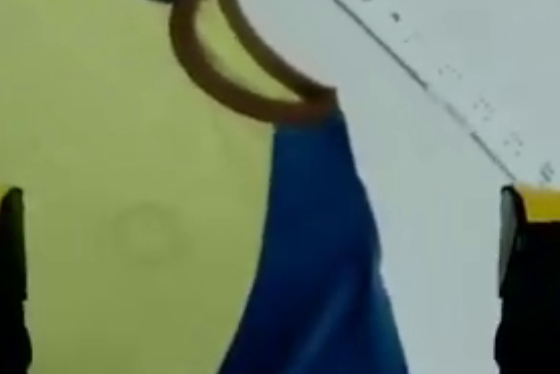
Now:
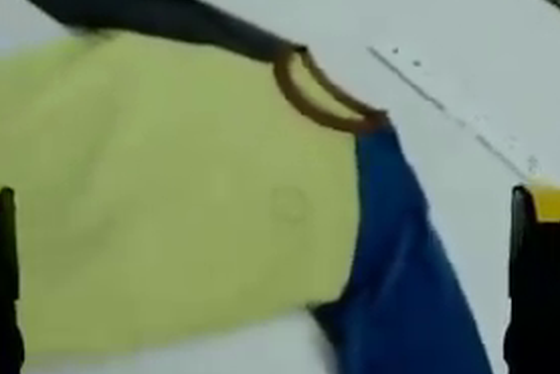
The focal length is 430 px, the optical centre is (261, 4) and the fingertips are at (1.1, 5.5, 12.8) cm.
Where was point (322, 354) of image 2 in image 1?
out of view
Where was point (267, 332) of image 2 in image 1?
out of view
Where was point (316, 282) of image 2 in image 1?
[170, 369]
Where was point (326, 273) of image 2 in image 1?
[189, 358]
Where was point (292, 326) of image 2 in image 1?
out of view
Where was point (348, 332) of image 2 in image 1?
out of view
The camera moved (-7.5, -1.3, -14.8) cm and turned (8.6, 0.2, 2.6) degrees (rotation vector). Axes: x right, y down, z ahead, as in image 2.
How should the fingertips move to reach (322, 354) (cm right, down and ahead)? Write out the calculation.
Match in image 1: out of view, so can't triangulate
Depth by eye ≈ 21.5 cm
Right of the camera ≈ 4.1 cm
Down from the camera ≈ 23.6 cm
Offset = (right, down, depth) - fingertips = (4.1, 23.6, 21.5) - (1.1, 5.5, 12.8) = (3.0, 18.1, 8.7) cm
Would closing now pinch that exact spot? no
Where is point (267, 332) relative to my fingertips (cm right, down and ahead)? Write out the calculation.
Match in image 1: out of view, so can't triangulate
Depth by eye ≈ 22.3 cm
Right of the camera ≈ 0.5 cm
Down from the camera ≈ 21.7 cm
Offset = (right, down, depth) - fingertips = (0.5, 21.7, 22.3) - (1.1, 5.5, 12.8) = (-0.6, 16.2, 9.5) cm
Would closing now pinch that exact spot? no
